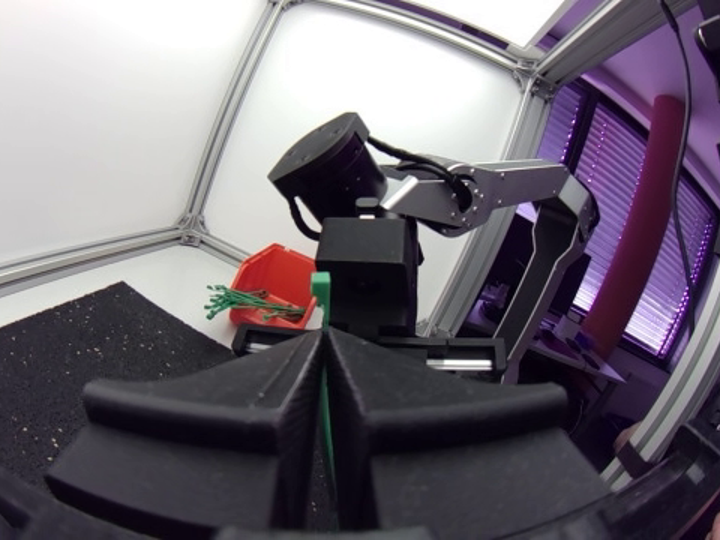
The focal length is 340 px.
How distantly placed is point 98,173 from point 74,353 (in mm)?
360

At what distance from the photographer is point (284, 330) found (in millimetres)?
204

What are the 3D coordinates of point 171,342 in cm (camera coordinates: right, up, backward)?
(-27.5, -11.3, -44.2)

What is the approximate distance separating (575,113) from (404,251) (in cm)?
291.0

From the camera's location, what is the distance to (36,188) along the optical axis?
34.4 centimetres

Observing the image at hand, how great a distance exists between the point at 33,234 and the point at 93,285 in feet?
0.49

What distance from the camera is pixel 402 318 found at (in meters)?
0.18

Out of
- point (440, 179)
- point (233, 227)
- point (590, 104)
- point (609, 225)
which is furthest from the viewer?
point (609, 225)

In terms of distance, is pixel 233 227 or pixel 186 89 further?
pixel 233 227

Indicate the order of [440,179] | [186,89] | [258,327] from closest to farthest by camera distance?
[258,327] < [440,179] < [186,89]

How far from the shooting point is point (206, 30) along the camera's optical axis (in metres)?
0.56

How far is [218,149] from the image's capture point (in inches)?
31.39

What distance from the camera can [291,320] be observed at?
2.220 feet

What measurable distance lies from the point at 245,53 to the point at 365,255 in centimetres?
86.0

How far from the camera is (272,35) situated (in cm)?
73.3

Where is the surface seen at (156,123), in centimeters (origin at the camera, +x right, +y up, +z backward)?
(-42.4, 30.6, -57.5)

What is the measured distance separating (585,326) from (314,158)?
2.48 m

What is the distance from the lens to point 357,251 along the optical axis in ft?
0.50

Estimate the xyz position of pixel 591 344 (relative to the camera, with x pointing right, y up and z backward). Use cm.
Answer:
(145.0, -48.2, -172.8)

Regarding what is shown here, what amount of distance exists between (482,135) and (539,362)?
147.3 centimetres

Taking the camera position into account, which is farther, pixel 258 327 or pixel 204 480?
pixel 258 327

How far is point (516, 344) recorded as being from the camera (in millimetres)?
410

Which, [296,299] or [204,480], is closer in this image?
[204,480]
